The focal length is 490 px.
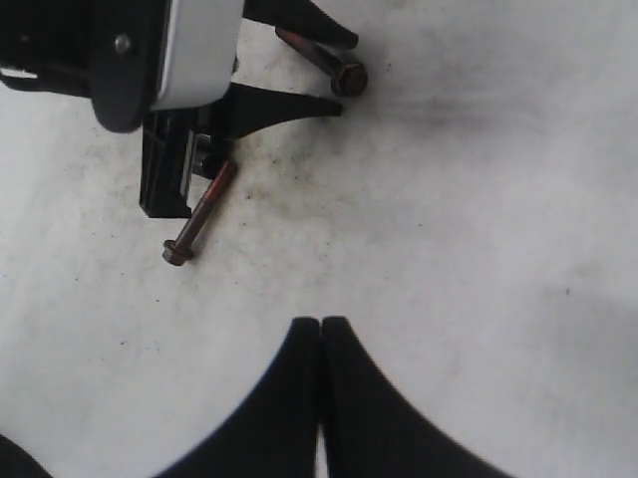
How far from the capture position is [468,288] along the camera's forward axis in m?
0.215

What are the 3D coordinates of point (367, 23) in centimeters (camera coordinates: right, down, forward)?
(2.5, -10.3, 26.1)

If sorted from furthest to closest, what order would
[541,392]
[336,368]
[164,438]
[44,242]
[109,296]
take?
[44,242], [109,296], [164,438], [541,392], [336,368]

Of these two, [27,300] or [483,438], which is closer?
[483,438]

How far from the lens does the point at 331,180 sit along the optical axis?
0.263 metres

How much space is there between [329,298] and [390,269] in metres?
0.039

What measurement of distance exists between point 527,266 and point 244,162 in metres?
0.174

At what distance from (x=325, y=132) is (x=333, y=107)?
0.054 feet

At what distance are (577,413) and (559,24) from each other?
156 millimetres

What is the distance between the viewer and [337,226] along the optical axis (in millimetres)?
258

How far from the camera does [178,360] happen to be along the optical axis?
1.034ft

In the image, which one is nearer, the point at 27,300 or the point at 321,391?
the point at 321,391

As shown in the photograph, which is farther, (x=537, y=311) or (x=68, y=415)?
(x=68, y=415)

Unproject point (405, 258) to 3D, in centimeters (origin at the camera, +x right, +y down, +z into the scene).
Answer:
(4.1, 2.0, 23.4)

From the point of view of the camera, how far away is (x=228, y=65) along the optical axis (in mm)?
132

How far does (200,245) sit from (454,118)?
177 millimetres

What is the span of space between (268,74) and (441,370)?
0.195 metres

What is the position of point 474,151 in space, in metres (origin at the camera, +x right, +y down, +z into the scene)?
(0.069, -0.029, 0.220)

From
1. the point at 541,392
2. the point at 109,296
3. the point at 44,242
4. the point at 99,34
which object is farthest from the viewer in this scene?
the point at 44,242

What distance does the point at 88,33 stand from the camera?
170 millimetres

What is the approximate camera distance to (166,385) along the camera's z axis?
12.56 inches

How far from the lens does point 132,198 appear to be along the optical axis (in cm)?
36.1

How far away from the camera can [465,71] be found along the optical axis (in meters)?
0.227
